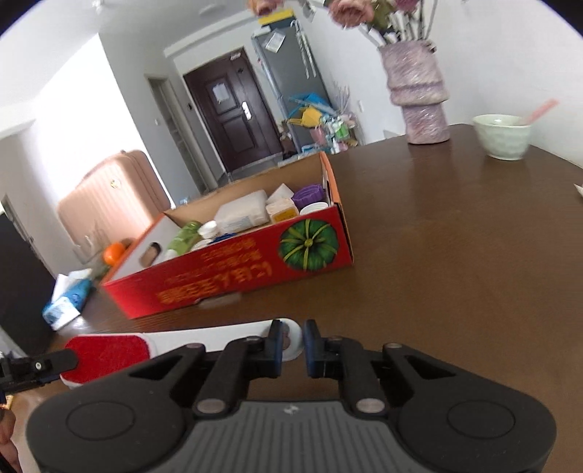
Relative to the camera, the tissue pack @ x=67, y=302 sits at a depth of 42.6 centimetres.
Between point x=288, y=54 and the box @ x=233, y=277, the object deeper in the scene is point x=288, y=54.
Of point x=167, y=355 and point x=234, y=176, nearest the camera position is point x=167, y=355.
Looking through the camera, point x=296, y=83 is about 249.9 centimetres away.
Point x=186, y=261 lies at roughly 27.3 centimetres from the camera.
